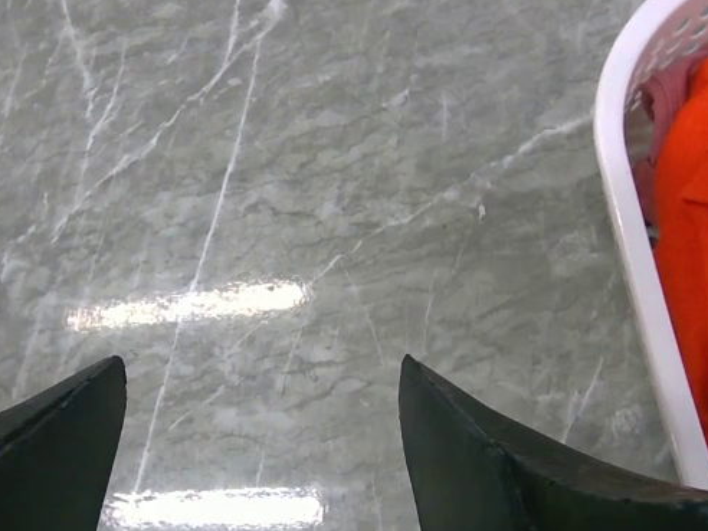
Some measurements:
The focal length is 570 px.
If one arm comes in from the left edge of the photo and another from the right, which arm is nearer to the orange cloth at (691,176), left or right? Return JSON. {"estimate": "right"}
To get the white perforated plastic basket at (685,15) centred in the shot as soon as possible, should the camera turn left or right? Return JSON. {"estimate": "right"}
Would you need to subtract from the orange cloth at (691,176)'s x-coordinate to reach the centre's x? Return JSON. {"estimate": "yes"}
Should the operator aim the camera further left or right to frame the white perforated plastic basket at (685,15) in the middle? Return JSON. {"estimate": "right"}
